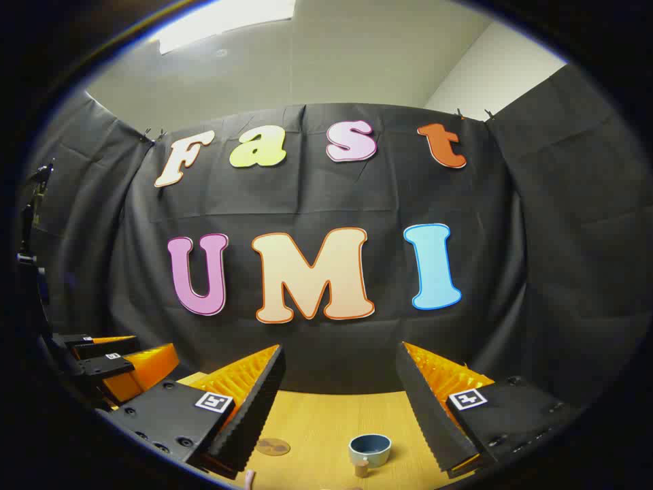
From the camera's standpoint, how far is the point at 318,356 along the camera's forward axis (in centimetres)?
58.8

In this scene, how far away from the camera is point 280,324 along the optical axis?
610 millimetres

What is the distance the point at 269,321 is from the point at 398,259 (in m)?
0.446

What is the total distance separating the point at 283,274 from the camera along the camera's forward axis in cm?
62.8

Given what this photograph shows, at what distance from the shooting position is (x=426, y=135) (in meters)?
0.754

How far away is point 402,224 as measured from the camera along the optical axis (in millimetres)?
662

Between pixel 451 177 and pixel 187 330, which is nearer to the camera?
pixel 187 330

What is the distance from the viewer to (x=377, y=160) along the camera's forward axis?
72.9cm

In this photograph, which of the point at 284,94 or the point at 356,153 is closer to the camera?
the point at 356,153

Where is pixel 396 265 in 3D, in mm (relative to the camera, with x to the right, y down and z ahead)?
(212, 71, 631)

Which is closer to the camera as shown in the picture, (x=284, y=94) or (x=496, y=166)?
(x=496, y=166)

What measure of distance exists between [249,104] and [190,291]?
2.019m

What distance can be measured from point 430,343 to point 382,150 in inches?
30.97

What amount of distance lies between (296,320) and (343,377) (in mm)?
262

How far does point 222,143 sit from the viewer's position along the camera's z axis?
2.280 feet

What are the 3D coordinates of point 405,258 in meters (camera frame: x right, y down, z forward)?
(0.239, 0.048, 0.635)

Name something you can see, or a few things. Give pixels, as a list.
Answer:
- round brown coaster (273, 448)
- yellow wooden desk (314, 422)
- small blue-grey ceramic cup (371, 448)

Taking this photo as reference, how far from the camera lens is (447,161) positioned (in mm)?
717
